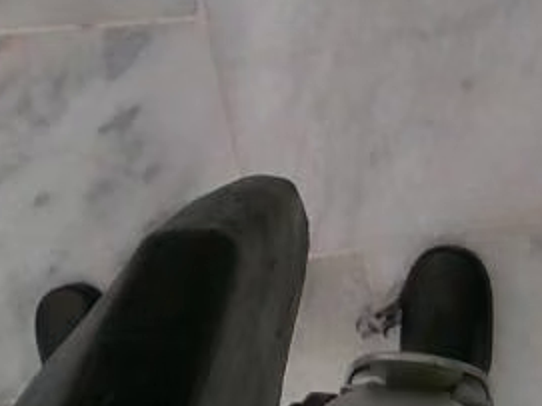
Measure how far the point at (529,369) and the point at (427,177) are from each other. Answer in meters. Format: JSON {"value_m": 0.171}
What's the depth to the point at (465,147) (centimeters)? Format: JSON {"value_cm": 62.7}
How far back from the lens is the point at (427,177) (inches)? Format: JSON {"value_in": 25.1}
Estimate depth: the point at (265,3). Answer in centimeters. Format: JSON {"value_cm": 65.7}
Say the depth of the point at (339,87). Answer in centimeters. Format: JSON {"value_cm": 64.9}
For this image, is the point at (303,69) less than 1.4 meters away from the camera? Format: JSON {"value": true}
